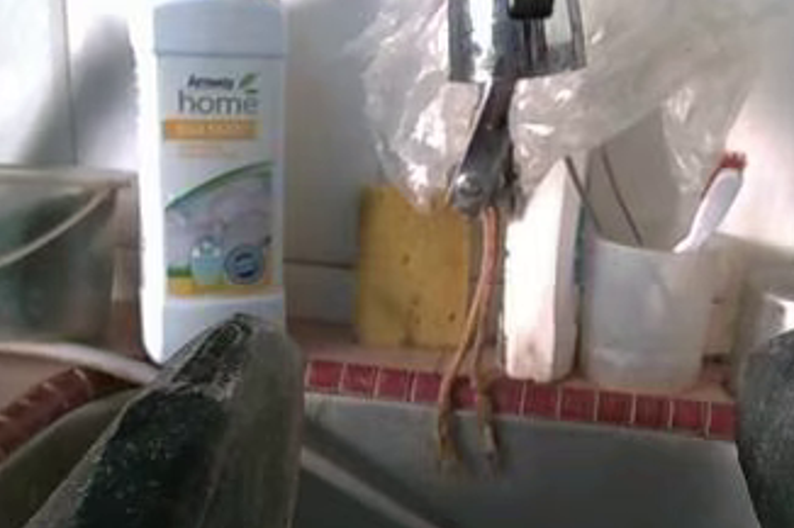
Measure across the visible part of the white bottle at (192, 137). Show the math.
Actual size ≈ 7.2 cm
Edge pixels: (140, 137), (283, 137)
Size in pixels = 283 − 140 = 143 px
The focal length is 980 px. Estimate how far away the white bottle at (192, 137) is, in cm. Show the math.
Depth = focal length × actual size ÷ size in pixels = 980 × 7.2 ÷ 143 = 49.3 cm
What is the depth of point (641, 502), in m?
0.525
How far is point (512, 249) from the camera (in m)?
0.524
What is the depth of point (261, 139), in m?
0.505
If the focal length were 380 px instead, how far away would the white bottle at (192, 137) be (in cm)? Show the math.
Depth = focal length × actual size ÷ size in pixels = 380 × 7.2 ÷ 143 = 19.1 cm
